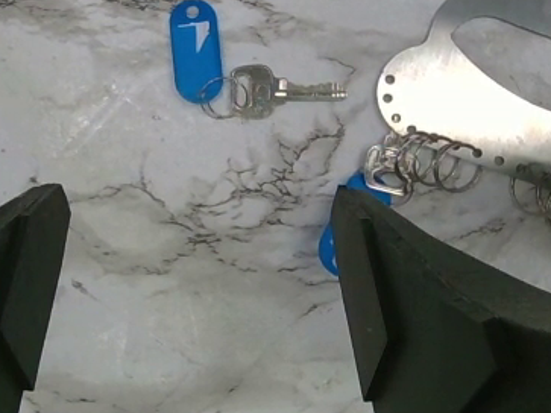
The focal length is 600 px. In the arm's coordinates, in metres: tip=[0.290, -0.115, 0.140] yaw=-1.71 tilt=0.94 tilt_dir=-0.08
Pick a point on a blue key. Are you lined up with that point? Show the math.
Blue key: pixel (199, 49)
Where the gripper would land if lowered straight down: (232, 185)
Offset right in the picture ≈ -0.015 m
Offset up in the picture ≈ 0.062 m
Picture right, in the arm's axes = (cos(yaw), sin(yaw)) = (cos(-1.71), sin(-1.71)) = (-0.139, -0.990)
Picture up, in the arm's axes = (-sin(yaw), cos(yaw)) = (0.990, -0.139)
Move = offset right × picture right + offset up × picture up = -0.015 × (-0.139, -0.990) + 0.062 × (0.990, -0.139) = (0.063, 0.006) m
Goal = tip + move = (0.290, -0.115) + (0.063, 0.006) = (0.353, -0.109) m
Length of the move = √(0.063² + 0.006²) = 0.063 m
Lined up (within 0.02 m)? 0.063 ≥ 0.02, so no
